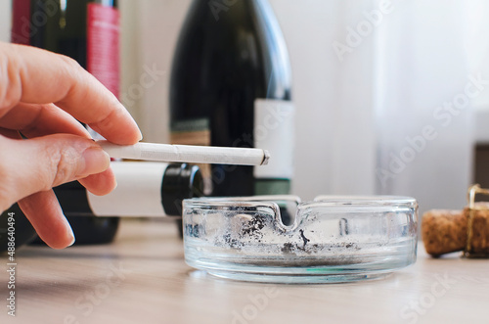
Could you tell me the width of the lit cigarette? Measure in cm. 0.7
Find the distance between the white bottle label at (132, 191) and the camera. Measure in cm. 44.1
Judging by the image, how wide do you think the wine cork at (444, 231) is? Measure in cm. 2.6
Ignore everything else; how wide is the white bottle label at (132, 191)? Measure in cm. 3.3
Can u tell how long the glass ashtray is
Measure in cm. 9.9
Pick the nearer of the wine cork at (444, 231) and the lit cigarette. lit cigarette
